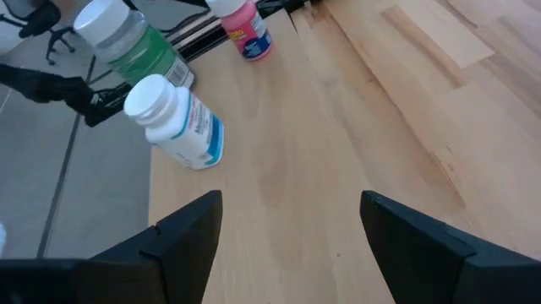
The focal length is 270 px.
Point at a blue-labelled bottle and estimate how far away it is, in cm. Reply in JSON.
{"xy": [176, 120], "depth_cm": 20.8}
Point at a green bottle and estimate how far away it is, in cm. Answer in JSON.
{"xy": [128, 44], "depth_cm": 23.5}
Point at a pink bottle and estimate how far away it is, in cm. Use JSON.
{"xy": [243, 30], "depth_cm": 27.0}
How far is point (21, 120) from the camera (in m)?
2.86
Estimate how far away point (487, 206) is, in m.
0.27
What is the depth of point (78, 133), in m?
2.28
